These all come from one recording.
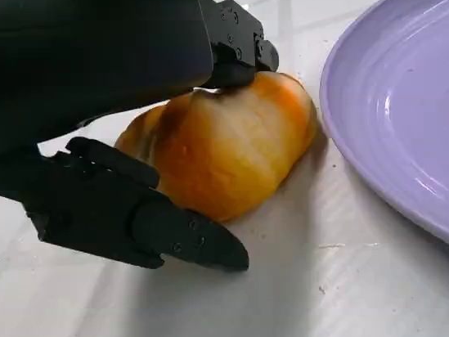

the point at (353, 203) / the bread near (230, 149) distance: 5.6 centimetres
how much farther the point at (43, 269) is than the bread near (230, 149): 5.6 centimetres
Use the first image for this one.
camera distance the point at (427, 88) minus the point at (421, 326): 4.9 centimetres
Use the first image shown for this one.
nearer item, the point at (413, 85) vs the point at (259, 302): the point at (259, 302)
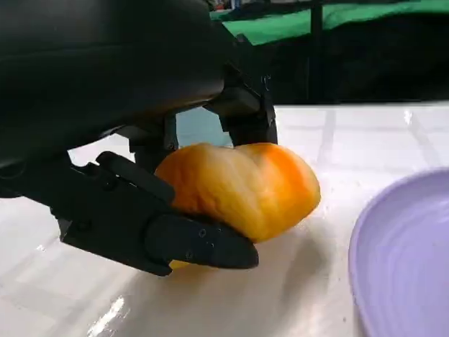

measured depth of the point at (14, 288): 17.5 centimetres
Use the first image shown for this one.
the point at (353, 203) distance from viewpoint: 13.5 centimetres
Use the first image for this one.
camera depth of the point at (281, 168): 14.0 centimetres
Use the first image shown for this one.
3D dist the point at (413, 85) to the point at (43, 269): 21.7 centimetres
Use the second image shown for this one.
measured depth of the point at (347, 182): 22.8 centimetres
